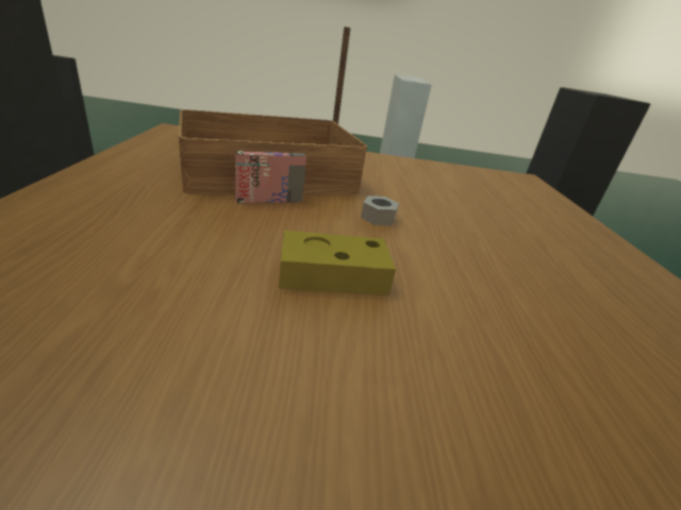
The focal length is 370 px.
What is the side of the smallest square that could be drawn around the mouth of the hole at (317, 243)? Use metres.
0.023
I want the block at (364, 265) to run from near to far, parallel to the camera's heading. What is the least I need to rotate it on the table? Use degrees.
81
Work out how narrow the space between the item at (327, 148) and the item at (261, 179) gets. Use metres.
0.016
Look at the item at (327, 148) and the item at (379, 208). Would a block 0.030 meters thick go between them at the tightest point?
yes
